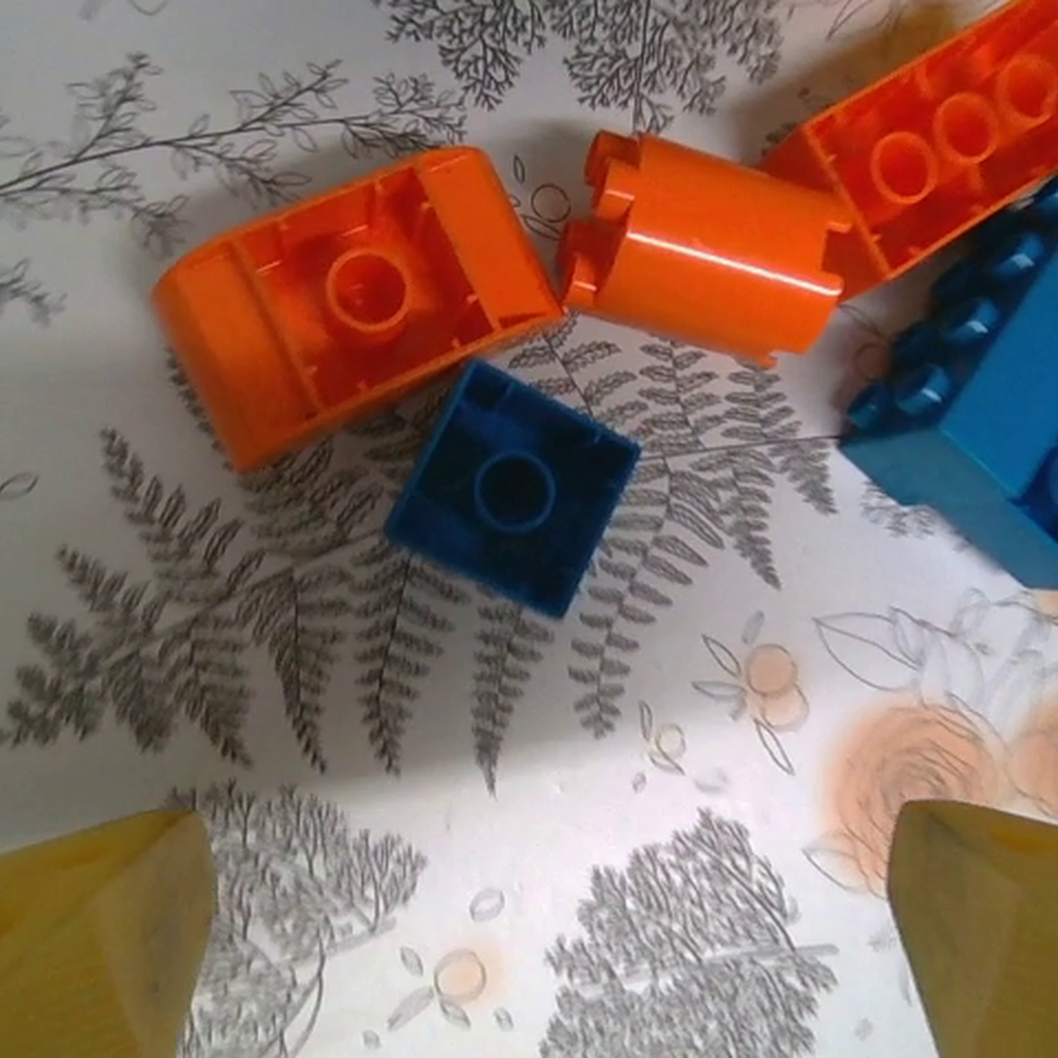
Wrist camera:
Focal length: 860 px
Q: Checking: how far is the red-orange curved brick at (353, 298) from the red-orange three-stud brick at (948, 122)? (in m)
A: approx. 0.115 meters
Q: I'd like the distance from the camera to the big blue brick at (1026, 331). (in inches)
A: approx. 5.8 inches
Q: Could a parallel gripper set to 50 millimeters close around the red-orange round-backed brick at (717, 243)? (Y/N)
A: Y
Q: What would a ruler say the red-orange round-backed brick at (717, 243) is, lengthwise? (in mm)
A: approx. 43 millimeters
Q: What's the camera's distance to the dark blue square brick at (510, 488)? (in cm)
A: approx. 14.0 centimeters
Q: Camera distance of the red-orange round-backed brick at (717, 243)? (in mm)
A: approx. 137 millimeters
